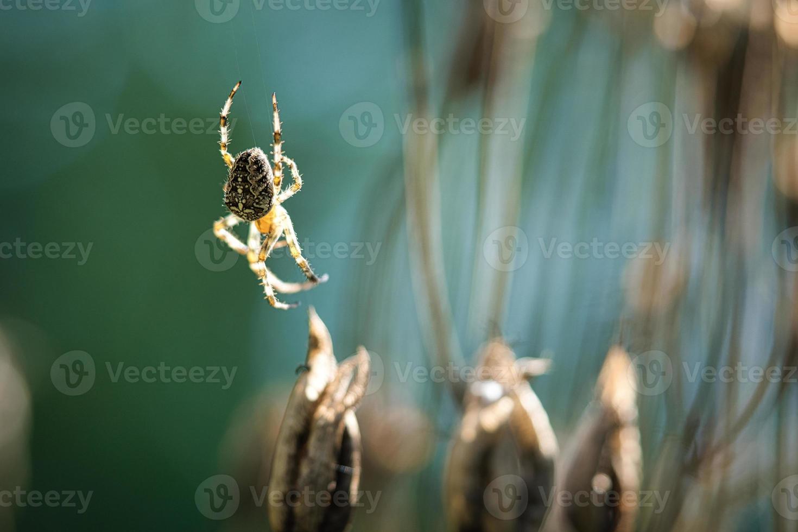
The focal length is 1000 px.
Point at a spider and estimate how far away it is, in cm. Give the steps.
Location: (261, 209)
Edge pixels: (235, 84), (285, 308)
Span in the image = √((285 − 235)² + (308 − 84)²) = 230 px
True span ≈ 2.8 cm
Depth = focal length × true span / span in the image = 1000 × 2.8 / 230 = 12.2 cm
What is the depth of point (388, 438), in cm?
12.3
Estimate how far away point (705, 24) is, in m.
0.108
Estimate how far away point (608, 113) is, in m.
0.117
